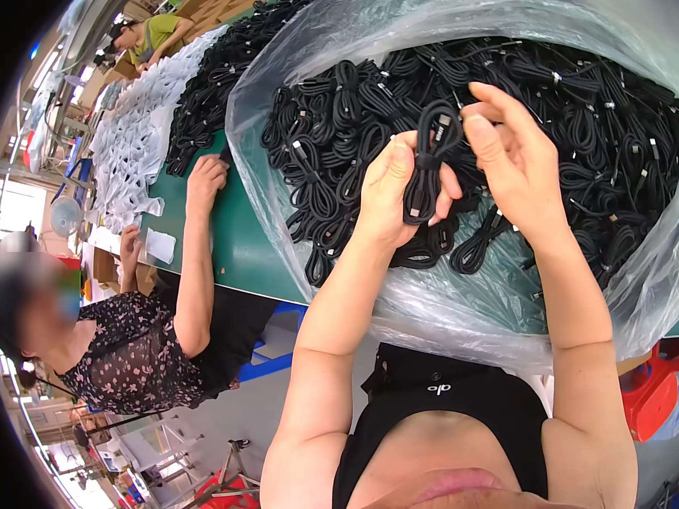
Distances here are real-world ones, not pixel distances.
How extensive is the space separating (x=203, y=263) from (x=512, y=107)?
507 mm

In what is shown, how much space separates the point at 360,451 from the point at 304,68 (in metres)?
0.527

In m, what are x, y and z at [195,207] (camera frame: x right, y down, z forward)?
(-0.277, -0.088, 0.437)

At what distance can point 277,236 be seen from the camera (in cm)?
36.6

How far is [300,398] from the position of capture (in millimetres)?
276

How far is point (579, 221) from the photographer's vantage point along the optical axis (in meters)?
0.214

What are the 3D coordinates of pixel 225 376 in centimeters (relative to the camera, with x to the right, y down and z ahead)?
(-32.2, 32.3, 60.5)

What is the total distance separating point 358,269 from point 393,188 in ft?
0.330

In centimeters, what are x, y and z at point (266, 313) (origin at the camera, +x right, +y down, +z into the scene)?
(-19.1, 15.0, 64.1)

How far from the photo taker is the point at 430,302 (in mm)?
316

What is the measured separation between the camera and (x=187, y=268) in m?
0.431

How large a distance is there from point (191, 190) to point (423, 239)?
42.8 cm

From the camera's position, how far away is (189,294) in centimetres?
41.9

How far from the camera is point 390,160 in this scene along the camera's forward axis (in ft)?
0.698

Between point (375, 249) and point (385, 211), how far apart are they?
0.048 meters

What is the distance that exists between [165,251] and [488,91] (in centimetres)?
69.1

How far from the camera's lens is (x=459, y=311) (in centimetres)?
30.7

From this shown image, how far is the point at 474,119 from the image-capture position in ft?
0.437
